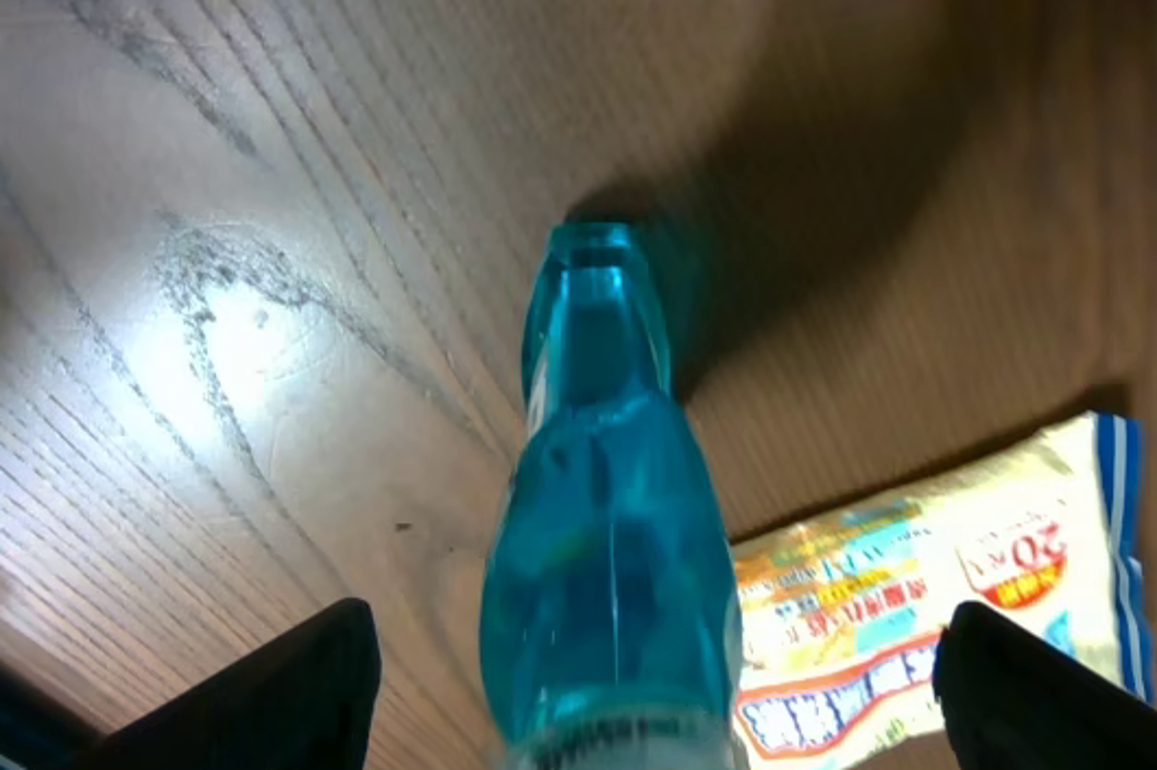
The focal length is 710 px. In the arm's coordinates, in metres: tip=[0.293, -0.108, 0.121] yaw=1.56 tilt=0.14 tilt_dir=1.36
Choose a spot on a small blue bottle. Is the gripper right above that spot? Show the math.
Small blue bottle: at (612, 609)
Spot straight below the gripper: (644, 644)
Error right in the picture: about -0.004 m
Error up in the picture: about 0.005 m
Picture right, in the arm's axes = (cos(yaw), sin(yaw)) = (cos(1.56), sin(1.56)) = (0.011, 1.000)
Picture up, in the arm's axes = (-sin(yaw), cos(yaw)) = (-1.000, 0.011)
Move = error right * picture right + error up * picture up = -0.004 * (0.011, 1.000) + 0.005 * (-1.000, 0.011) = (-0.005, -0.004) m
New position = tip + move = (0.293, -0.108) + (-0.005, -0.004) = (0.288, -0.112) m
Distance to move = sqrt((-0.005)^2 + (-0.004)^2) = 0.006 m
Lined up (within 0.02 m)? 0.006 < 0.02, so yes
